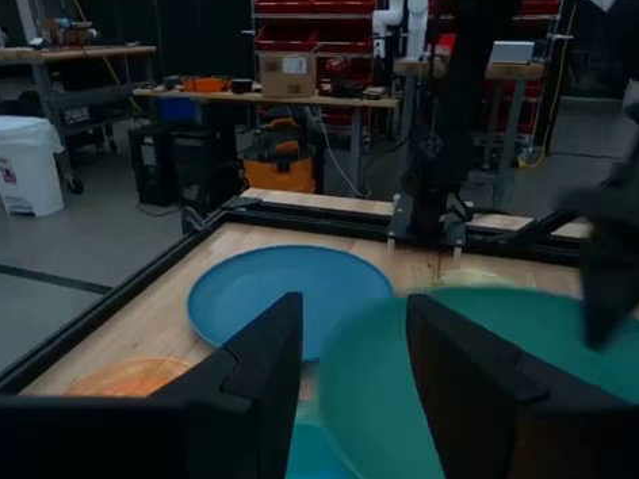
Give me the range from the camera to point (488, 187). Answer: 3.42 m
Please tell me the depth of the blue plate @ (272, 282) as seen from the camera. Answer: 0.63 m
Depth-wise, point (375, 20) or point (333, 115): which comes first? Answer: point (375, 20)
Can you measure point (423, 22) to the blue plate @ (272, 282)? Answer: 2.26 m
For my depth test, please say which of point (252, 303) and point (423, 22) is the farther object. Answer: point (423, 22)
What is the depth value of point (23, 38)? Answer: 3.92 m
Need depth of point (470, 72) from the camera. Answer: 0.57 m
